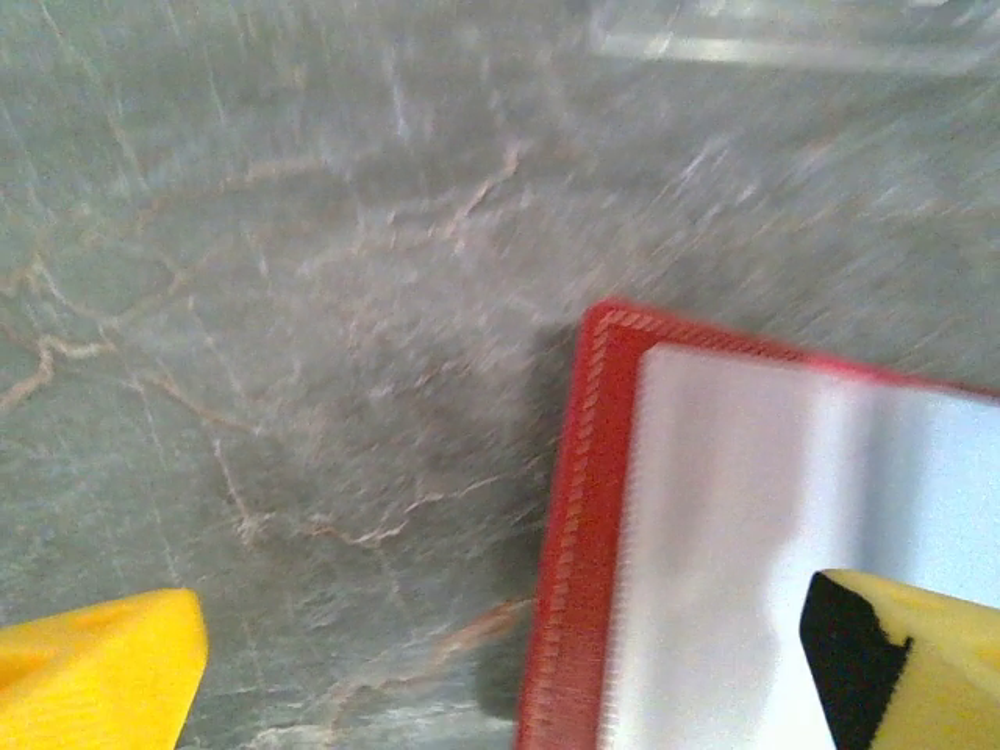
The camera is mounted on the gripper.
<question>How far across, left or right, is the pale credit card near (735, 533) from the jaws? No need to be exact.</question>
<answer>49 millimeters to the right.</answer>
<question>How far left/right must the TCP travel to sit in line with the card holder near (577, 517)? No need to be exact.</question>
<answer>Best guess: 15 millimeters to the right.</answer>
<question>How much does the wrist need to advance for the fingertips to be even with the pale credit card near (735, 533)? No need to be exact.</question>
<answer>The pale credit card near (735, 533): 33 millimeters.</answer>
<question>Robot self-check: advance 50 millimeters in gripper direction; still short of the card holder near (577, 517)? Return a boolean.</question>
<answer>false</answer>
